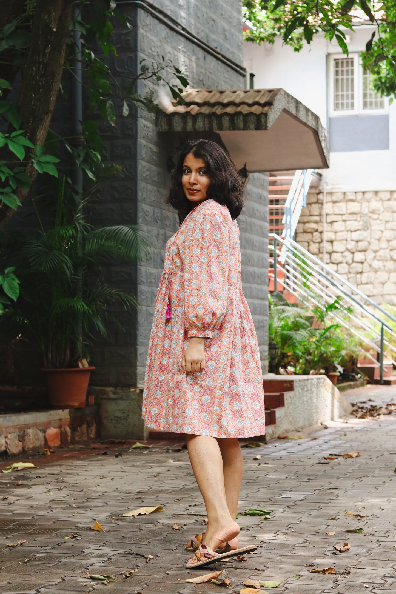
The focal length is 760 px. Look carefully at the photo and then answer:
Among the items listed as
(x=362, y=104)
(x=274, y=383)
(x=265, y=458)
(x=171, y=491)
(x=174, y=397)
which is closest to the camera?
(x=174, y=397)

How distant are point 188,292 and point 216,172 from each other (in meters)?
0.64

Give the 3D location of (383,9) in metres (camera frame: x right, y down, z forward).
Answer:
(2.51, -3.89, 10.33)

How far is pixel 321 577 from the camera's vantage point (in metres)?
3.26

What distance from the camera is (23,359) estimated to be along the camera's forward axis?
310 inches

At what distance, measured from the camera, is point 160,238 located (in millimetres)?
7934

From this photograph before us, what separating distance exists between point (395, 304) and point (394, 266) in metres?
0.94

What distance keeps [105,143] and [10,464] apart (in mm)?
3333

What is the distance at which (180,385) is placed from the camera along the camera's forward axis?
351cm

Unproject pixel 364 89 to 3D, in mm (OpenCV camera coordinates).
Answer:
(4283, -5352, 19656)

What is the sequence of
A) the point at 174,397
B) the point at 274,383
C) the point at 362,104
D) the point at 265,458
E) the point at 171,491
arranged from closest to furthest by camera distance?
the point at 174,397, the point at 171,491, the point at 265,458, the point at 274,383, the point at 362,104

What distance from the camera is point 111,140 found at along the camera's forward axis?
765cm

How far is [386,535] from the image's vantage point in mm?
3967

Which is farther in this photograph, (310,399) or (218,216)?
(310,399)

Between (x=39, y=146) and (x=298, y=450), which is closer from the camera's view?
(x=39, y=146)

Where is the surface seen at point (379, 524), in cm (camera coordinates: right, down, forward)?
(100, 125, 420)

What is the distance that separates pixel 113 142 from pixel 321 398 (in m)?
4.05

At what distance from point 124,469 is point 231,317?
8.92 ft

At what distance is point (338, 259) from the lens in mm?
18922

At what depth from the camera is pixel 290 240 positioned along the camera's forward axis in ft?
53.2

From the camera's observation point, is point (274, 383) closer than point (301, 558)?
No

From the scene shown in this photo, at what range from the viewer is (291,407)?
8398 mm

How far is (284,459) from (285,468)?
0.46m
